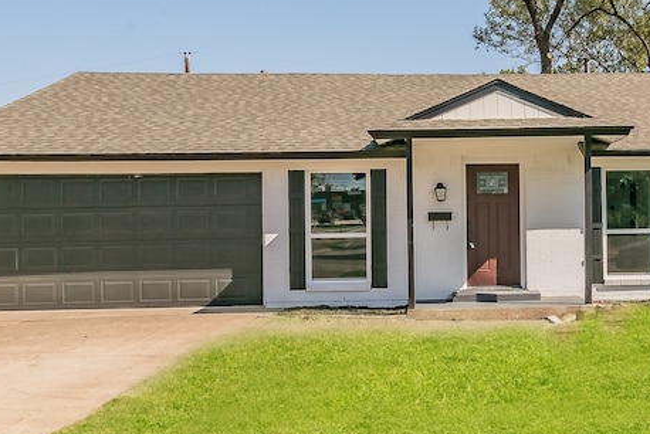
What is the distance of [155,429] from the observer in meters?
5.92

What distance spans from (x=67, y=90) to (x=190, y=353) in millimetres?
9053

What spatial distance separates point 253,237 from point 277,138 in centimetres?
183

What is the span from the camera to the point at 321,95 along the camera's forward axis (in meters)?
15.1

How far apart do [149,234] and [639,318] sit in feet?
27.5

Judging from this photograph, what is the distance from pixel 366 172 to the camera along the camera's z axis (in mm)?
12451

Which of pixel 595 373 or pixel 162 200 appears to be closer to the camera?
pixel 595 373

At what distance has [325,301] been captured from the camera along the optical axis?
490 inches

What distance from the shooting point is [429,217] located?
39.6 feet

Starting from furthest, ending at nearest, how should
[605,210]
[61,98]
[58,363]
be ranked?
[61,98] > [605,210] > [58,363]

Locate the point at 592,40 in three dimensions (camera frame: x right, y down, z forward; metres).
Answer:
(10.82, -7.19, 26.77)

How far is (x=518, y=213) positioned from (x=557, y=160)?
114 cm

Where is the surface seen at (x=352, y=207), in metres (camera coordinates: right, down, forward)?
(0.55, -0.16, 12.52)

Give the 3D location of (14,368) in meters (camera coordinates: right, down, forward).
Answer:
(-3.40, 1.71, 8.76)

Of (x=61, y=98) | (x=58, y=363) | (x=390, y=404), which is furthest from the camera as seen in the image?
(x=61, y=98)

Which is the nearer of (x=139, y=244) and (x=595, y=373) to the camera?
(x=595, y=373)

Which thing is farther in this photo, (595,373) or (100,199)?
(100,199)

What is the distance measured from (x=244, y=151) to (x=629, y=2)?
1958 centimetres

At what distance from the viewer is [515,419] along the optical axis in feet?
18.1

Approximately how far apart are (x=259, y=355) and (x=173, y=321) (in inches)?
138

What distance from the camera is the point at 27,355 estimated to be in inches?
374

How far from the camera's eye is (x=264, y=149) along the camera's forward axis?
40.8ft

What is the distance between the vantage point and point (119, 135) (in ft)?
44.3
